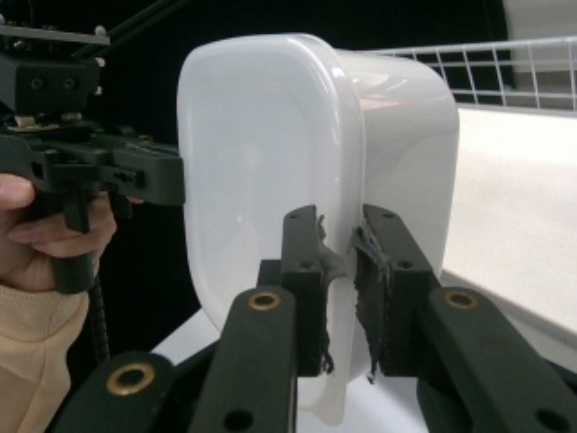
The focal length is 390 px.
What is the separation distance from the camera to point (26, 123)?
0.232 m

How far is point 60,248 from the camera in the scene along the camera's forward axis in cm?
25.2

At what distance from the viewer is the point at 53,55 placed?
9.28 inches

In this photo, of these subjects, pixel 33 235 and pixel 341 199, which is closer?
pixel 341 199

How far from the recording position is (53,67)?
0.228 m

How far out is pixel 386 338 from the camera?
2.96 inches

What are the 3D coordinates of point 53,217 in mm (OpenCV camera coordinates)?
(-146, 1, 249)

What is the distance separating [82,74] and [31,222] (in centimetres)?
9.5

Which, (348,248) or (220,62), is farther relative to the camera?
(220,62)

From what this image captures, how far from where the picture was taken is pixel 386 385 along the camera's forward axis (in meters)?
0.393

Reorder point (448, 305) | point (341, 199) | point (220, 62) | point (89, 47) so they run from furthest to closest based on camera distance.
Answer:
1. point (89, 47)
2. point (220, 62)
3. point (341, 199)
4. point (448, 305)

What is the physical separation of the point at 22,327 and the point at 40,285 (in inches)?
1.35

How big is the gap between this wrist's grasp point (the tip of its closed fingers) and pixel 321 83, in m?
0.043

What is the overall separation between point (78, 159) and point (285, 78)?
0.147 metres

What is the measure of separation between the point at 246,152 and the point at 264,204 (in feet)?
0.076

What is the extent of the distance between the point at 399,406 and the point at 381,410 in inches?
0.72

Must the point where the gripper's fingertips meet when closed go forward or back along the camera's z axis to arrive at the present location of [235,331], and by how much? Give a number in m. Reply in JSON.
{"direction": "back", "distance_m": 0.052}

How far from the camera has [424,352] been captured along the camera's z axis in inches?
2.83

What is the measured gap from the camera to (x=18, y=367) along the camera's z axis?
0.290 metres

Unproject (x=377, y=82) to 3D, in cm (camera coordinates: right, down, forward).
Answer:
(3.4, -5.1, 14.7)

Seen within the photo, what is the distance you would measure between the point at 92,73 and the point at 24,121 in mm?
49

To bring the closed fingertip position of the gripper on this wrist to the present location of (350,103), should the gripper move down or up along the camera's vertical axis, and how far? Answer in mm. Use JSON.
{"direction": "up", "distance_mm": 36}

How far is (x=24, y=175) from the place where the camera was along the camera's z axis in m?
0.219

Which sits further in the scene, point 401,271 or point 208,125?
point 208,125

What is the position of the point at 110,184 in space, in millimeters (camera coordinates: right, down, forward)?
(-99, -18, 224)

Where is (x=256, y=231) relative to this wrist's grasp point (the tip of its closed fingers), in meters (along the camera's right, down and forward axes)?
(-0.027, 0.000, 0.061)

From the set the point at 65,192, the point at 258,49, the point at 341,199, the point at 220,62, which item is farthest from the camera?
the point at 65,192
